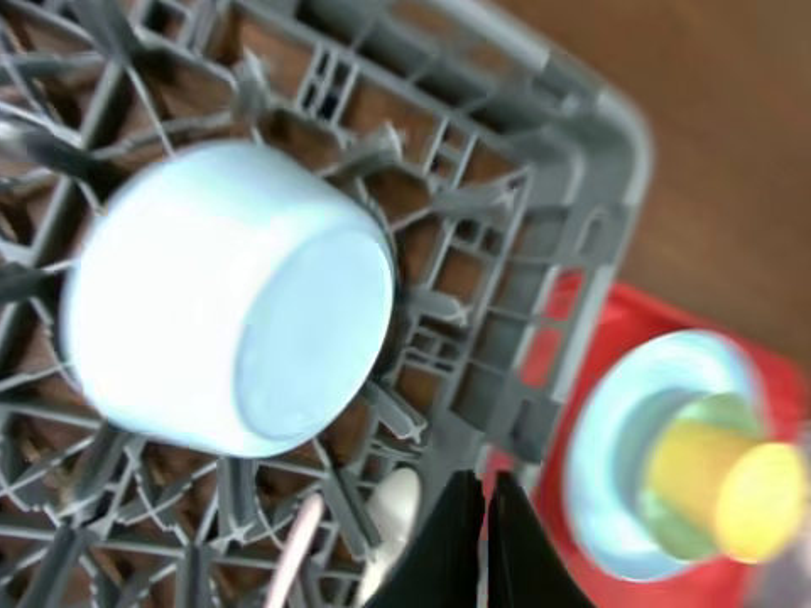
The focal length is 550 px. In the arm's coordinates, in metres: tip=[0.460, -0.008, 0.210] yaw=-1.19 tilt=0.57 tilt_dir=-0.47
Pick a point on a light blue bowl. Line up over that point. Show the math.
Light blue bowl: pixel (223, 296)
Where the gripper would land: (339, 364)
Offset right in the picture ≈ -0.039 m
Offset up in the picture ≈ 0.029 m
Picture right, in the arm's axes = (cos(yaw), sin(yaw)) = (cos(-1.19), sin(-1.19)) = (0.372, -0.928)
Picture up, in the arm's axes = (-sin(yaw), cos(yaw)) = (0.928, 0.372)
Move = offset right × picture right + offset up × picture up = -0.039 × (0.372, -0.928) + 0.029 × (0.928, 0.372) = (0.012, 0.047) m
Goal = tip + move = (0.460, -0.008) + (0.012, 0.047) = (0.472, 0.039) m
Length of the move = √(0.012² + 0.047²) = 0.049 m
Lined up to begin with (within 0.02 m)? 0.049 ≥ 0.02, so no
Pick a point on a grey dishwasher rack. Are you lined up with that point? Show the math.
Grey dishwasher rack: pixel (597, 186)
Where the gripper would land: (339, 364)
Offset right in the picture ≈ 0.127 m
Offset up in the picture ≈ 0.076 m
Picture right, in the arm's axes = (cos(yaw), sin(yaw)) = (cos(-1.19), sin(-1.19)) = (0.372, -0.928)
Picture up, in the arm's axes = (-sin(yaw), cos(yaw)) = (0.928, 0.372)
Move = offset right × picture right + offset up × picture up = 0.127 × (0.372, -0.928) + 0.076 × (0.928, 0.372) = (0.118, -0.090) m
Goal = tip + move = (0.460, -0.008) + (0.118, -0.090) = (0.578, -0.098) m
Length of the move = √(0.118² + (-0.090)²) = 0.148 m
Lined up (within 0.02 m)? 0.148 ≥ 0.02, so no
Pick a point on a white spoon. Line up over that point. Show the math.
White spoon: pixel (389, 505)
Where the gripper would land: (339, 364)
Offset right in the picture ≈ 0.036 m
Offset up in the picture ≈ -0.089 m
Picture right, in the arm's axes = (cos(yaw), sin(yaw)) = (cos(-1.19), sin(-1.19)) = (0.372, -0.928)
Picture up, in the arm's axes = (-sin(yaw), cos(yaw)) = (0.928, 0.372)
Move = offset right × picture right + offset up × picture up = 0.036 × (0.372, -0.928) + (-0.089) × (0.928, 0.372) = (-0.069, -0.067) m
Goal = tip + move = (0.460, -0.008) + (-0.069, -0.067) = (0.391, -0.075) m
Length of the move = √((-0.069)² + (-0.067)²) = 0.096 m
Lined up to begin with (within 0.02 m)? 0.096 ≥ 0.02, so no
